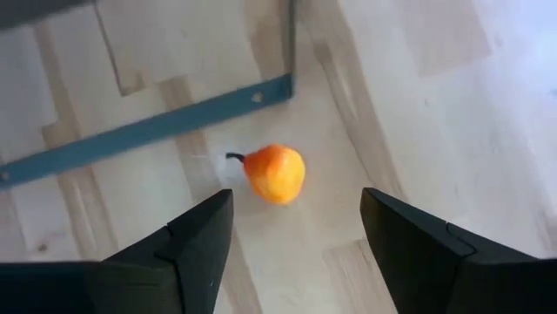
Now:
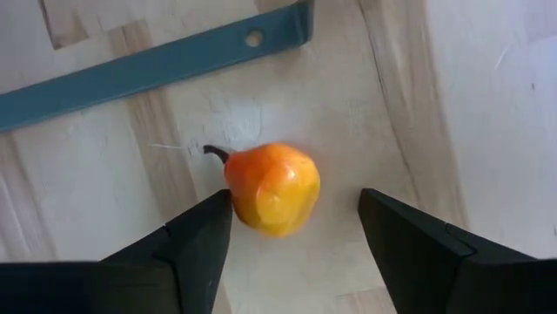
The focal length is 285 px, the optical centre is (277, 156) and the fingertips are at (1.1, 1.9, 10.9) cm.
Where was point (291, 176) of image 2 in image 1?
[286, 161]
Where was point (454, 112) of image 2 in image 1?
[384, 119]
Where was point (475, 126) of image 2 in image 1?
[398, 126]
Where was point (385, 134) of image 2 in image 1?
[343, 137]
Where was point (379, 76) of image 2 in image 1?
[337, 104]
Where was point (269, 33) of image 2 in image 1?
[267, 93]
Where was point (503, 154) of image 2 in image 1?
[417, 143]
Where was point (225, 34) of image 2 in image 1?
[239, 94]
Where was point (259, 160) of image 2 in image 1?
[266, 154]
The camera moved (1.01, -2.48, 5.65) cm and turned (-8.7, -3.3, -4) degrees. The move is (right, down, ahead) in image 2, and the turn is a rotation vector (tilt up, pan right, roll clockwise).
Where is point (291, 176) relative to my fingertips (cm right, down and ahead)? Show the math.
Match in image 1: (286, 161)
Lens distortion: small
Without the rotation = (286, 161) rotated by (8.7, 3.3, 4) degrees = (304, 119)
Disparity in y = 119 − 176 = -57 px
Pixels from centre = 119 − 156 = -37 px
Depth = (focal length × move down − pixels from centre × move ahead) / disparity = (285 × (-2.48) − (-37) × 5.65) / (-57) = (-706.8 − (-209.05)) / (-57) = -497.75 / (-57) = 8.7 cm
Right of the camera = (x − centre x) × depth / focal length = (291 − 277) × 8.7 / 285 = 0.4 cm
Down from the camera = (y − centre y) × depth / focal length = (176 − 156) × 8.7 / 285 = 0.6 cm
Offset = (right, down, depth) − fingertips = (0.4, 0.6, 8.7) − (1.1, 1.9, 10.9) = (-0.7, -1.3, -2.2) cm
Between the fingers? no
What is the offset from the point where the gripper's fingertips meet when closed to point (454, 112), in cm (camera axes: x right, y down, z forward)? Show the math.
Match in image 1: (384, 119)
Lens distortion: small
Without the rotation = (384, 119) rotated by (8.7, 3.3, 4) degrees = (411, 81)
Disparity in x = 411 − 454 = -43 px
Pixels from centre = 411 − 277 = 134 px
Depth = (focal length × move right − pixels from centre × move ahead) / disparity = (285 × 1.01 − 134 × 5.65) / (-43) = (287.85 − 757.1) / (-43) = -469.25 / (-43) = 10.9 cm
Right of the camera = (x − centre x) × depth / focal length = (454 − 277) × 10.9 / 285 = 6.8 cm
Down from the camera = (y − centre y) × depth / focal length = (112 − 156) × 10.9 / 285 = -1.7 cm
Offset = (right, down, depth) − fingertips = (6.8, -1.7, 10.9) − (1.1, 1.9, 10.9) = (5.7, -3.6, 0.0) cm
Between the fingers? no
